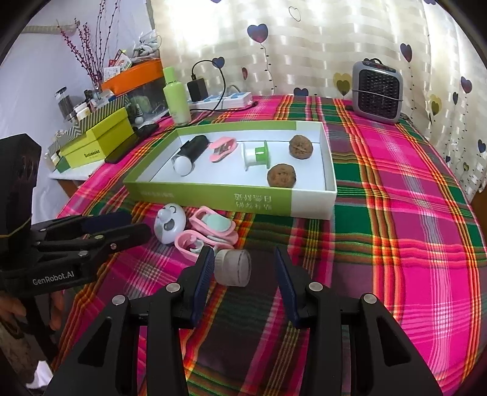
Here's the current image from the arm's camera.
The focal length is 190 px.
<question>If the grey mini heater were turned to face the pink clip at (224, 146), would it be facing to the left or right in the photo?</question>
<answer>left</answer>
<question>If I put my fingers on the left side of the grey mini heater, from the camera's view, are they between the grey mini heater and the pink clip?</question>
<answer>yes</answer>
